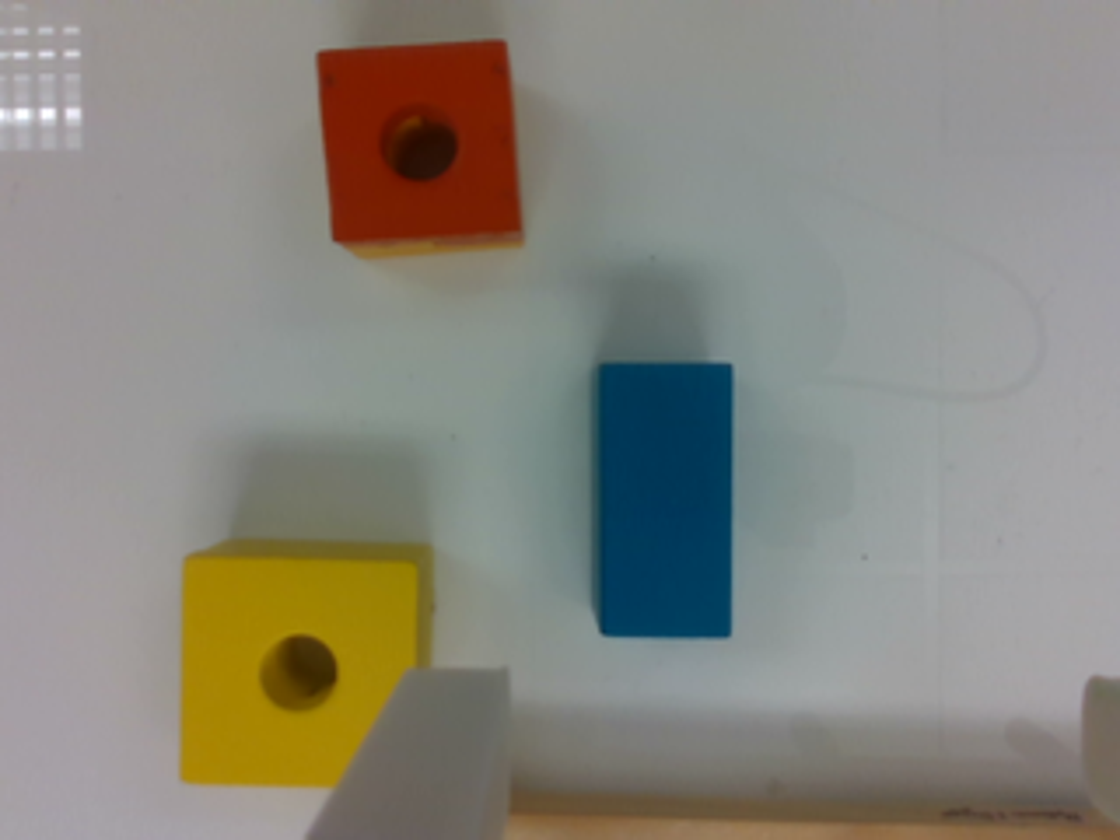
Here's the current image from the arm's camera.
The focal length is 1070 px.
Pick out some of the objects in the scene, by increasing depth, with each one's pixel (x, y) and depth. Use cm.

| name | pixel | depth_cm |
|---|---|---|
| blue rectangular block | [663, 428] | 23.0 |
| red cube | [421, 145] | 24.3 |
| yellow block | [292, 652] | 24.6 |

